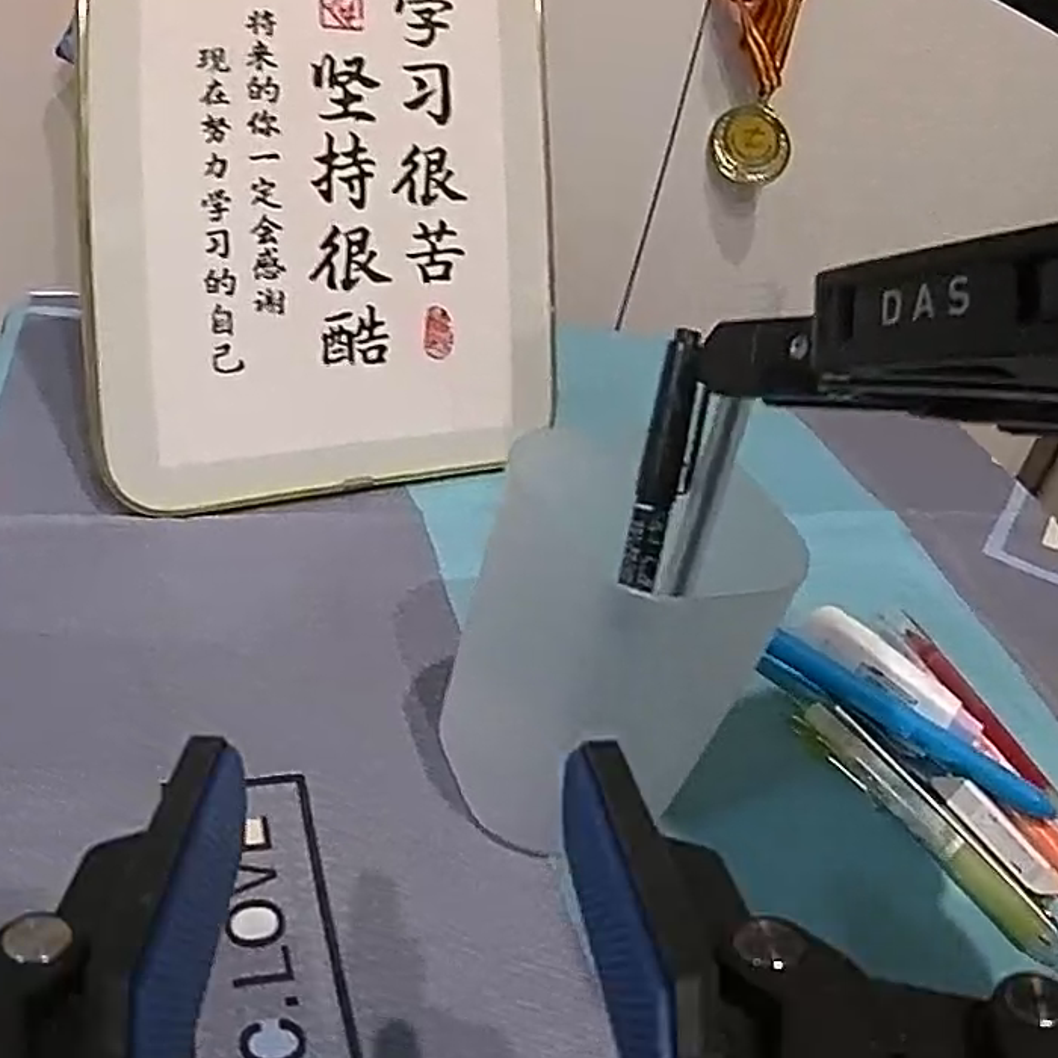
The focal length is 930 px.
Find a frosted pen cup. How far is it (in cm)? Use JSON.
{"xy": [566, 659], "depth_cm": 20.1}
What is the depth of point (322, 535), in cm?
33.1
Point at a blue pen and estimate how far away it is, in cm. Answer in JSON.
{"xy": [1019, 801], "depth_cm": 25.8}
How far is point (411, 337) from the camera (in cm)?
35.4
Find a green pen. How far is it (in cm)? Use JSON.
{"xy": [827, 727], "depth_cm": 28.9}
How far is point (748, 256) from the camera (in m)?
0.708
